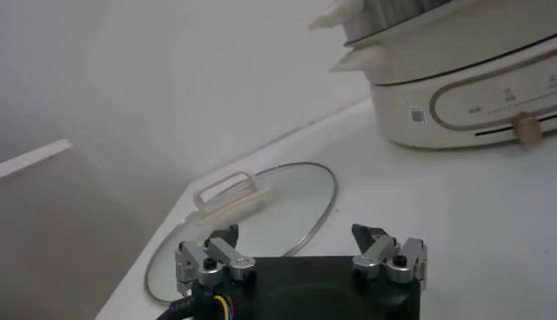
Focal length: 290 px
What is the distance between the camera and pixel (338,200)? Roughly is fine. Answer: ~34 centimetres
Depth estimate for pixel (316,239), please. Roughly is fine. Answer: ~29 centimetres
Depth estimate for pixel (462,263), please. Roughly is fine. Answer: ~19 centimetres
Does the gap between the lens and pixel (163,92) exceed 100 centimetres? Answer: no
